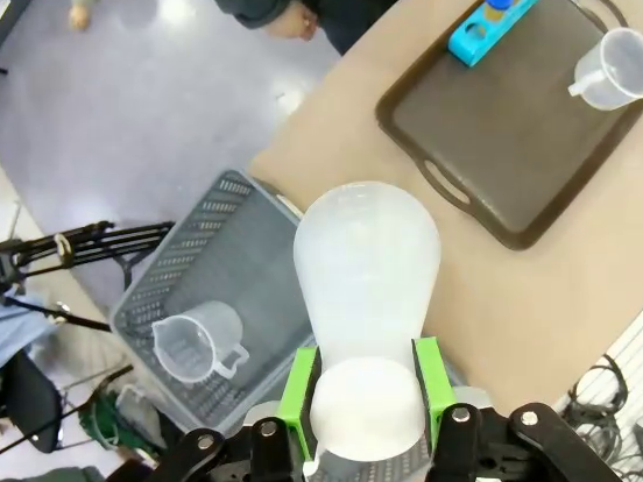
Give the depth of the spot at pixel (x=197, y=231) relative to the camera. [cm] 57.5 cm
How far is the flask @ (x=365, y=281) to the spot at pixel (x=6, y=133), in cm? 260.0 cm
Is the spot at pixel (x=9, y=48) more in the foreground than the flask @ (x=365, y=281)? nope
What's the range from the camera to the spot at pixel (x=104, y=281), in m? 1.788 m
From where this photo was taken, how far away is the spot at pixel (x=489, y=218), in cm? 55.3 cm
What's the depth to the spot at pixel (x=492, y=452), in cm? 9.0 cm
